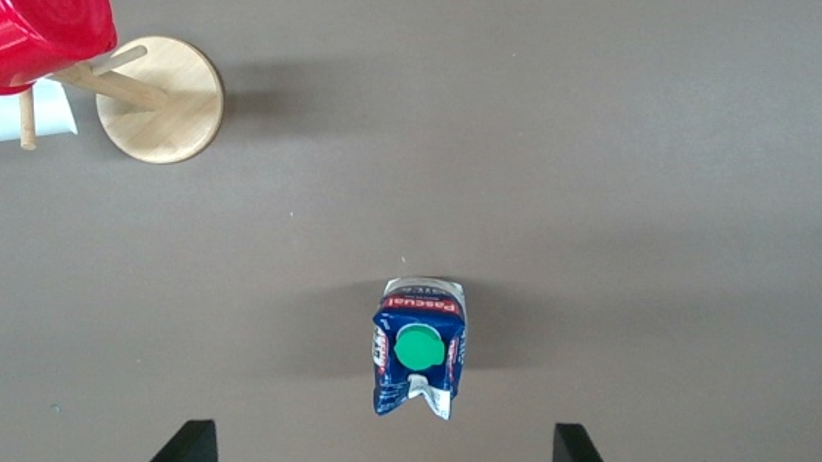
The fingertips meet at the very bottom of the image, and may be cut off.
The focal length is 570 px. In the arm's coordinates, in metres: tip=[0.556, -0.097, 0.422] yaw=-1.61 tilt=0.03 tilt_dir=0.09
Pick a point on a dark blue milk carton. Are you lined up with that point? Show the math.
Dark blue milk carton: at (421, 322)
Where the gripper would land: (409, 305)
Offset right in the image ≈ 0.009 m
Offset up in the image ≈ -0.011 m
Image right, in the arm's axes = (cos(yaw), sin(yaw)) = (cos(-1.61), sin(-1.61)) = (-0.039, -0.999)
Image up, in the arm's axes = (-sin(yaw), cos(yaw)) = (0.999, -0.039)
Move = offset right × image right + offset up × image up = 0.009 × (-0.039, -0.999) + (-0.011) × (0.999, -0.039) = (-0.011, -0.009) m
Target = tip + move = (0.556, -0.097) + (-0.011, -0.009) = (0.545, -0.106) m
Length of the move = √((-0.011)² + (-0.009)²) = 0.014 m
Lined up (within 0.02 m)? 0.014 < 0.02, so yes
